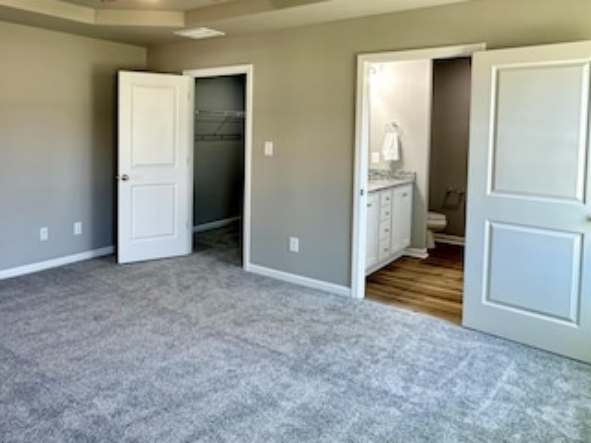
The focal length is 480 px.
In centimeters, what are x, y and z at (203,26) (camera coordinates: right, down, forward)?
(-86, -181, 411)

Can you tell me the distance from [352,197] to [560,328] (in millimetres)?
1589

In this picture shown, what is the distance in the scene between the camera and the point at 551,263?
353 centimetres

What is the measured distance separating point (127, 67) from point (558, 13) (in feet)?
12.9

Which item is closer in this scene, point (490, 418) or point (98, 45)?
point (490, 418)

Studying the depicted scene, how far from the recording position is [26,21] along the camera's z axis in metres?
3.66

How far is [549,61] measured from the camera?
328 centimetres

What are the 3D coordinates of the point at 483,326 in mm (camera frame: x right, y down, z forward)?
(1218, 669, 3824)

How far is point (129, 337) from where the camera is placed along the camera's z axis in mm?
3192

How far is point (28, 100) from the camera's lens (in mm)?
4009

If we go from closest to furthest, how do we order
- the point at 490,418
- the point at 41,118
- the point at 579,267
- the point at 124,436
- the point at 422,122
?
the point at 124,436 < the point at 490,418 < the point at 579,267 < the point at 41,118 < the point at 422,122

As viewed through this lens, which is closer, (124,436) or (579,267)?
(124,436)

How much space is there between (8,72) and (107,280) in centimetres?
214

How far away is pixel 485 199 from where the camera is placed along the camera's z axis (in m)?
3.66

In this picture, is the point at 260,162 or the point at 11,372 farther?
the point at 260,162

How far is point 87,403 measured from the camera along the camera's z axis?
7.97 ft

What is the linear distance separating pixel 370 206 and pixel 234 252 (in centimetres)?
168

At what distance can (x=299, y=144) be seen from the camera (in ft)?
14.6

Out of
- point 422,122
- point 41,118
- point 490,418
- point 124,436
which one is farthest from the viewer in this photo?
point 422,122

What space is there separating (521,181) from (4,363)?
3.47 meters

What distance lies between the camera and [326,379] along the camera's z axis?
9.77 feet

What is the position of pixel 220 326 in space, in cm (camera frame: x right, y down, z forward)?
(-58, 72, 352)

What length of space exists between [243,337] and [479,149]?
207cm
